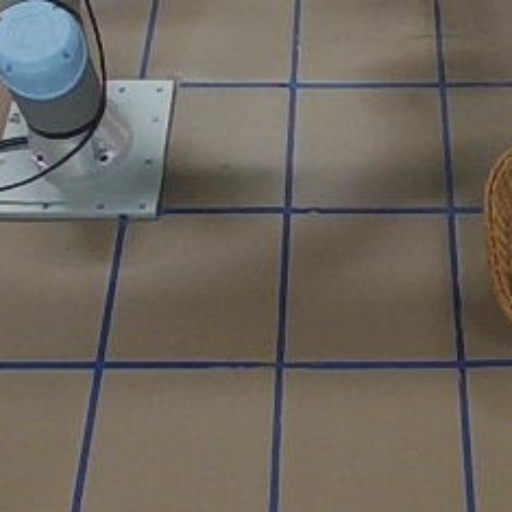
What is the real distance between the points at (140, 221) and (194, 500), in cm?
41.8
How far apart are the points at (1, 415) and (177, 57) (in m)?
0.63
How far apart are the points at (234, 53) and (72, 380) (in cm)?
59.8
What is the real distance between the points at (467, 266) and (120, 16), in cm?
74.9
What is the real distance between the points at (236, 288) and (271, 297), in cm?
5.1
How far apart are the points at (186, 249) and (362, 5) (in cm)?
54.9
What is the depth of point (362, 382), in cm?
105.1
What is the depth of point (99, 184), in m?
1.19
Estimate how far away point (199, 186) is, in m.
1.21
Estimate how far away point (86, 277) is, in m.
1.13
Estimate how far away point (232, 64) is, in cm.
132.9
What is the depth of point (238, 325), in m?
1.09
